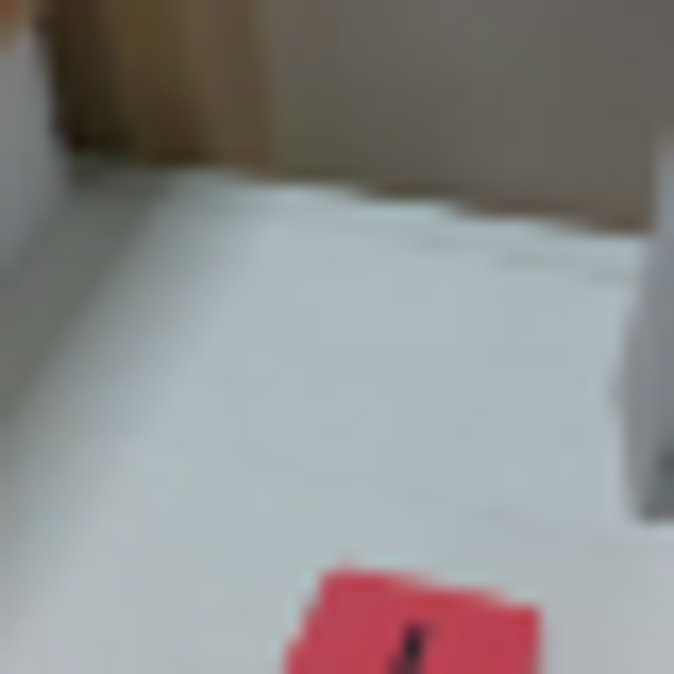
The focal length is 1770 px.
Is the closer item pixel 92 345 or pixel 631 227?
pixel 92 345

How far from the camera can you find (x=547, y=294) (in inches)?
14.64

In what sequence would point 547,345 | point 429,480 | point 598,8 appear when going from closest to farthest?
point 429,480, point 547,345, point 598,8

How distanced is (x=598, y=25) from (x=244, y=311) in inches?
5.03

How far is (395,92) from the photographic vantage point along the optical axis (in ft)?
1.544

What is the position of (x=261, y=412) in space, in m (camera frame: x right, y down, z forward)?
(-0.015, 0.015, 0.351)

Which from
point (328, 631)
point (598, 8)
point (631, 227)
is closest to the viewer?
point (328, 631)

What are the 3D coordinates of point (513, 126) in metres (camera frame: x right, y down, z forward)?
(0.046, -0.055, 0.465)

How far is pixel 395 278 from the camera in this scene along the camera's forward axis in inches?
14.97

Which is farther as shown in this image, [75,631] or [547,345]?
[547,345]

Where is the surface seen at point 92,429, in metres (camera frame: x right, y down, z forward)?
(-0.049, 0.019, 0.352)

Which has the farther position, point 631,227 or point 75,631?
point 631,227

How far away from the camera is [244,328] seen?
37.2 centimetres

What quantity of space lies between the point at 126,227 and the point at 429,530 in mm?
117

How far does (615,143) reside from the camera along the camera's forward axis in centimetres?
45.9

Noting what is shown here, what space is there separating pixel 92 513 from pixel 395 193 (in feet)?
0.584

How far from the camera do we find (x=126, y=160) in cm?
45.0

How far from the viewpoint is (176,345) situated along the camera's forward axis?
14.52 inches

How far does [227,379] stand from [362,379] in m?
0.028

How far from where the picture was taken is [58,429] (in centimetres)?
35.2

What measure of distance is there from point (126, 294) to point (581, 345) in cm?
9.8

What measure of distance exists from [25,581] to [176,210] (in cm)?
11.2

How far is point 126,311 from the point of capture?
1.241ft
